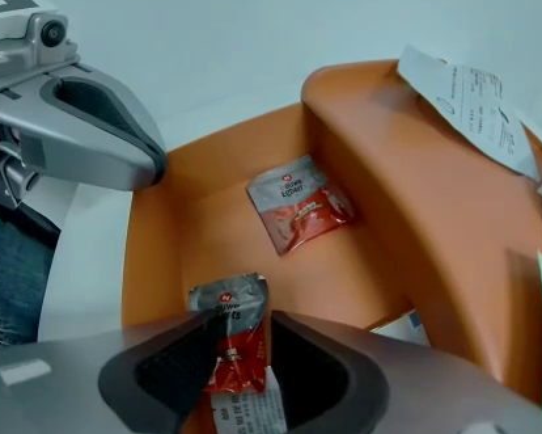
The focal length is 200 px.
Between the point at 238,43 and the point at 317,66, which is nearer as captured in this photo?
the point at 238,43

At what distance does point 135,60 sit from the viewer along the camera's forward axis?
0.611 feet

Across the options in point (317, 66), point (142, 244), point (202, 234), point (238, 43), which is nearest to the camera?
point (142, 244)

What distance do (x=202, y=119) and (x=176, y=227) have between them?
180 millimetres

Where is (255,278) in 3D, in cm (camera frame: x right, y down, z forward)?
(-0.9, 3.7, 11.5)

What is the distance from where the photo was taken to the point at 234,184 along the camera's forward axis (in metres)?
0.16

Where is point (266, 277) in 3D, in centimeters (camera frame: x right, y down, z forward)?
(-0.3, 3.8, 12.3)

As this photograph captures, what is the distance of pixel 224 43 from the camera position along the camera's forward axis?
0.21m

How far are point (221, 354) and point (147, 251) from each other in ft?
0.24

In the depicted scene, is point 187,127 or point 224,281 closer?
point 224,281

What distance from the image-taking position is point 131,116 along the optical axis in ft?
0.31

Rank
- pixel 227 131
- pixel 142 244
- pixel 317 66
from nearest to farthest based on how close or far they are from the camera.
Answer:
pixel 142 244, pixel 227 131, pixel 317 66

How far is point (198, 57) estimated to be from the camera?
214mm

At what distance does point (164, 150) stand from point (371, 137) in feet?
0.37

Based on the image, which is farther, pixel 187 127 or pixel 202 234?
pixel 187 127

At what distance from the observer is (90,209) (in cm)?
19.2

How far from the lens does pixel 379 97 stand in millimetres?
102

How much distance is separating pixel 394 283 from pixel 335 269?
37 millimetres

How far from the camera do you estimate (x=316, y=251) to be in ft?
0.41

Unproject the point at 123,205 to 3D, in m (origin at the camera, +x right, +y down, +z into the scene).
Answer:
(-0.165, -0.013, 0.187)

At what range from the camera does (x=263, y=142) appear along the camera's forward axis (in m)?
0.14

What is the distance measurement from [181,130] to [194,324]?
255 millimetres

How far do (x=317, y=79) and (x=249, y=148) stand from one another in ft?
0.21
